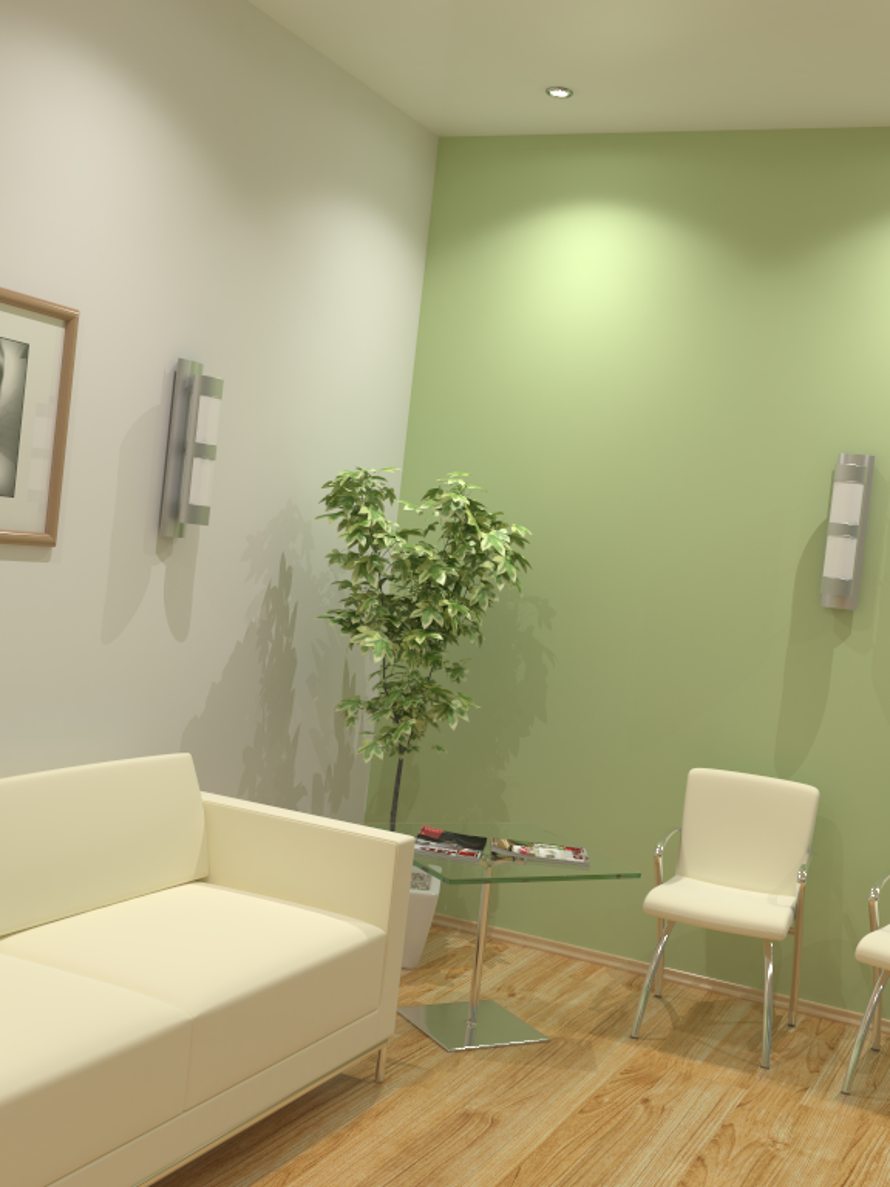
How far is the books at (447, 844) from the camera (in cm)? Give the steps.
Edges: (415, 837), (487, 851)
Real span ≈ 24.4 cm
Apparent span = √((487 - 415)² + (851 - 837)²) = 73 px
Focal length ≈ 1370 px
Depth = focal length × real span / apparent span = 1370 × 24.4 / 73 = 457.9 cm
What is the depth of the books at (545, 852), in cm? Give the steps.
Edges: (490, 846), (588, 857)
Real span ≈ 33.1 cm
Apparent span = √((588 - 490)² + (857 - 846)²) = 99 px
Depth = focal length × real span / apparent span = 1370 × 33.1 / 99 = 458.1 cm
